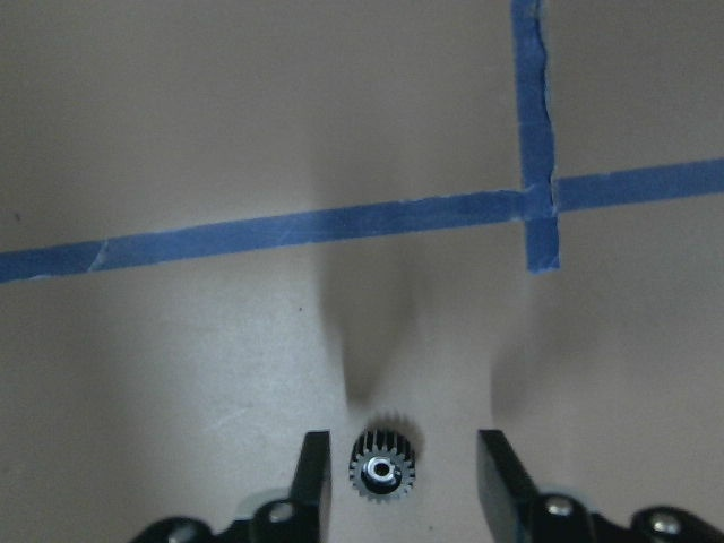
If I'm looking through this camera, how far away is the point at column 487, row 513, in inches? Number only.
5.9

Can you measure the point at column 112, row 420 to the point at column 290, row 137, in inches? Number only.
4.5

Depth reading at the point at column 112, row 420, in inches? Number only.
7.0

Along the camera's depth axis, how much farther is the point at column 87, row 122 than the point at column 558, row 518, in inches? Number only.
2.0

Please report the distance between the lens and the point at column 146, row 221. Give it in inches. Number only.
6.4

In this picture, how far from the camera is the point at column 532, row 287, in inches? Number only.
6.3

